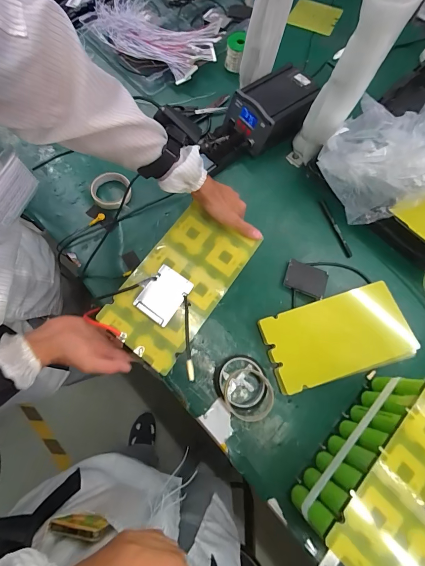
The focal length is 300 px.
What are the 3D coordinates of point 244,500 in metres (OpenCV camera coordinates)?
(0.089, 0.662, 1.063)

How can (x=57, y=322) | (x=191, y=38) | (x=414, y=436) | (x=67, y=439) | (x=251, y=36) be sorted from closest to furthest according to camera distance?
(x=57, y=322) < (x=414, y=436) < (x=251, y=36) < (x=191, y=38) < (x=67, y=439)

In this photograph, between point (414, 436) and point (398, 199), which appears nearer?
point (414, 436)

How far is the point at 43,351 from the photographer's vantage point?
0.391 m

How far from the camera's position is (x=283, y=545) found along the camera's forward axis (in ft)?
4.264

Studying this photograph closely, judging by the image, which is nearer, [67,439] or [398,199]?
[398,199]

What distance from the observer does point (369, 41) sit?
44.7 centimetres

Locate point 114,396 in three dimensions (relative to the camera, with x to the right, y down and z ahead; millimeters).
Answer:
(-385, 427, 1205)

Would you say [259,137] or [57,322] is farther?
[259,137]

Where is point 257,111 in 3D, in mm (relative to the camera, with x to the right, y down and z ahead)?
(97, -383, 644)

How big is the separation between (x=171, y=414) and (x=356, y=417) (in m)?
0.779

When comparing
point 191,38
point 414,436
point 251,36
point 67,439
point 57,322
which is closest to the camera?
point 57,322

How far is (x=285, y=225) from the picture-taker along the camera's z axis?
0.715m

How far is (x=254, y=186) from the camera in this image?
73.1cm

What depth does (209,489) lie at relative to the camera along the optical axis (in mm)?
761

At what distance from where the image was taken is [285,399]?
60.9cm

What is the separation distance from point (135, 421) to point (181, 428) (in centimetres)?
17.4

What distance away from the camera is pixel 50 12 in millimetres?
244

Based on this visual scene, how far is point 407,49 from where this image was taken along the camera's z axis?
2.749ft

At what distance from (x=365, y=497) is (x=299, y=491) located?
0.135 meters

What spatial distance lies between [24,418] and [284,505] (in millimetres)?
1034

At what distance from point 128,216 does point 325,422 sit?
557 millimetres

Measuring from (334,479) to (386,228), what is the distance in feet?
1.557
